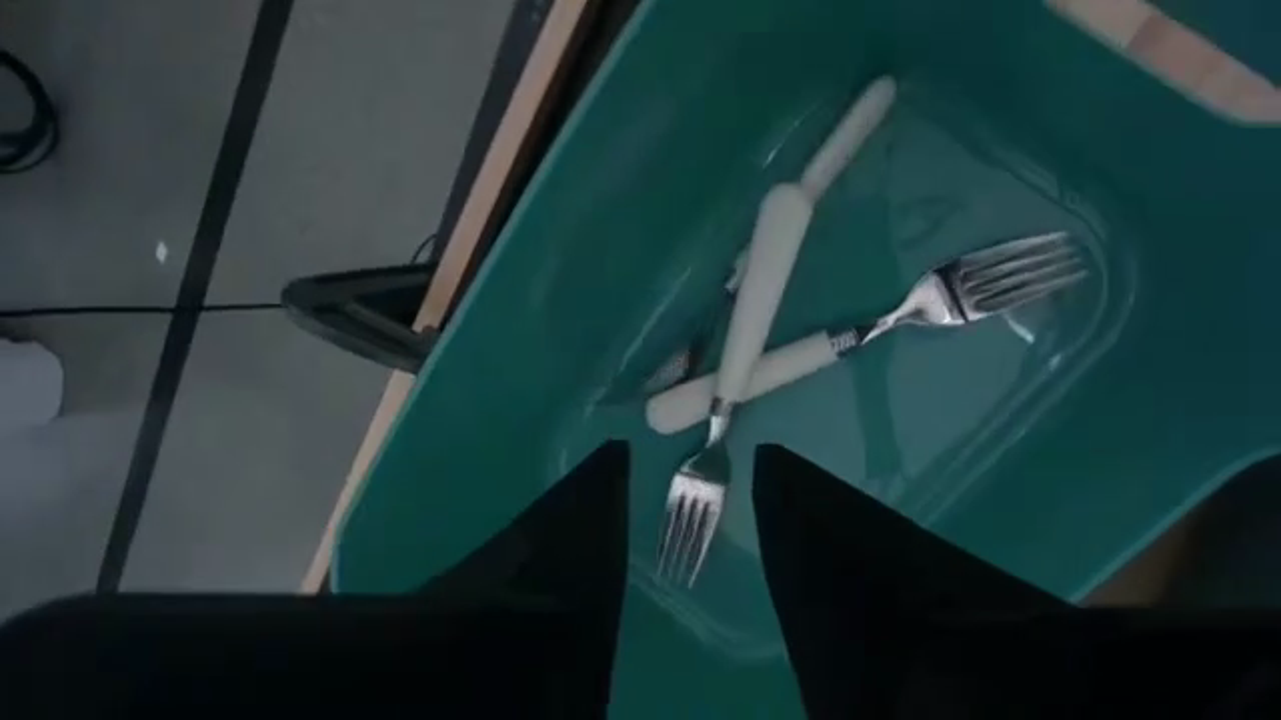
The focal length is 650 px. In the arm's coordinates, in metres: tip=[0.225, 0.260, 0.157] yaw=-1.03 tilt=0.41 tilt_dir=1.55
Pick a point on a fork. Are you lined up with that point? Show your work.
Fork: at (1025, 269)
Going straight down, the gripper lands at: (808, 363)
Offset right in the picture ≈ 0.075 m
Offset up in the picture ≈ 0.037 m
Picture right, in the arm's axes = (cos(yaw), sin(yaw)) = (cos(-1.03), sin(-1.03)) = (0.515, -0.857)
Picture up, in the arm's axes = (-sin(yaw), cos(yaw)) = (0.857, 0.515)
Move = offset right × picture right + offset up × picture up = 0.075 × (0.515, -0.857) + 0.037 × (0.857, 0.515) = (0.070, -0.045) m
New position = tip + move = (0.225, 0.260) + (0.070, -0.045) = (0.295, 0.215) m
Length of the move = √(0.070² + (-0.045)²) = 0.083 m
Lined up (within 0.02 m)? 0.083 ≥ 0.02, so no
